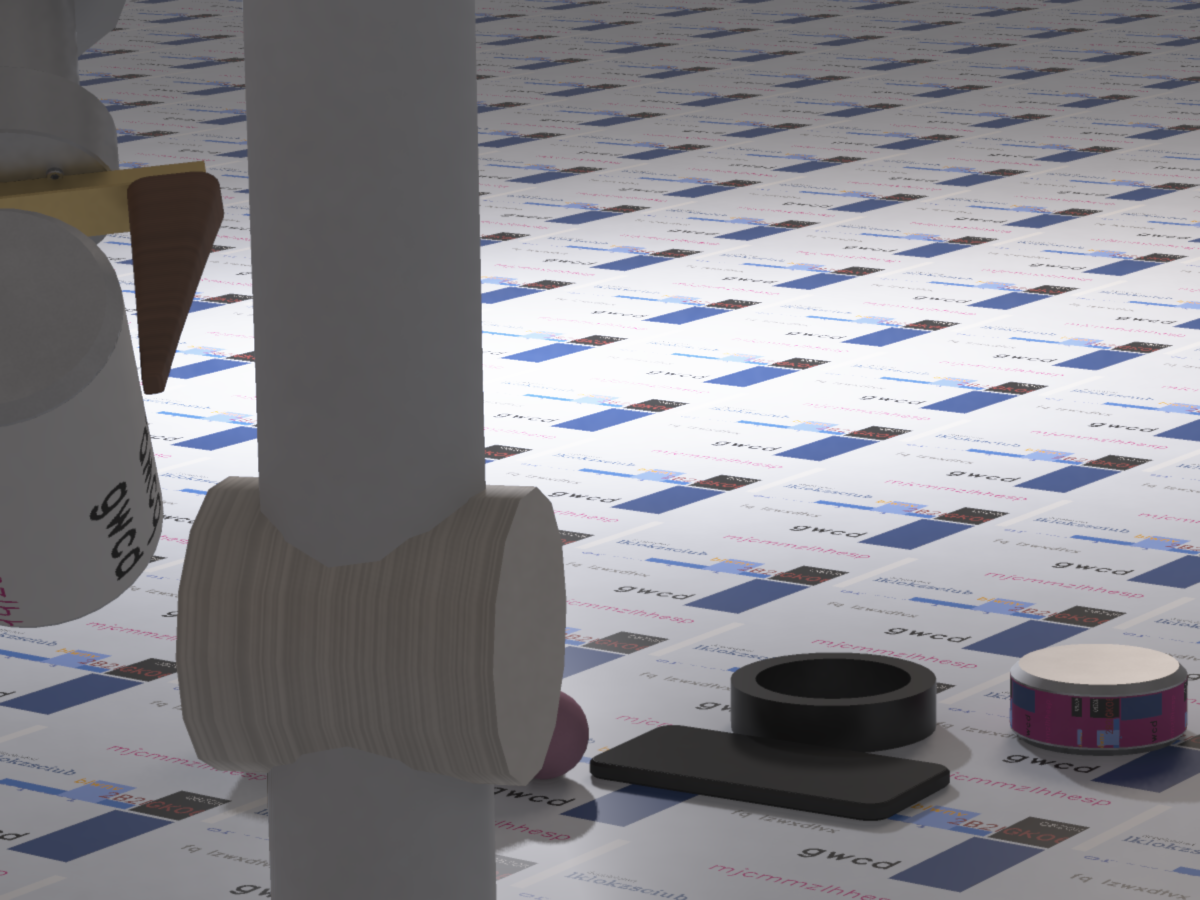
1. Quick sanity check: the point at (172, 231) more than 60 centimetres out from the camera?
yes
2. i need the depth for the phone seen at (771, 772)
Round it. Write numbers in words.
one hundred ninety-seven centimetres
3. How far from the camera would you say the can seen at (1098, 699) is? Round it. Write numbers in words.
two hundred centimetres
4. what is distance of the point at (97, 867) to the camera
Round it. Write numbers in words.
one hundred eighty-seven centimetres
